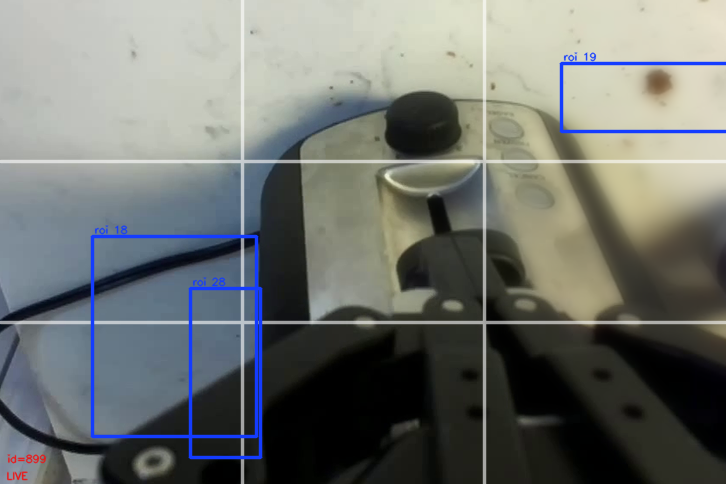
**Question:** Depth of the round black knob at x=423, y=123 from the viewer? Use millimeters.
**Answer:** About 230 mm from the camera.

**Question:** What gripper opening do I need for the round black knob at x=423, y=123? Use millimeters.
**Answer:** My estimate is 27 mm.

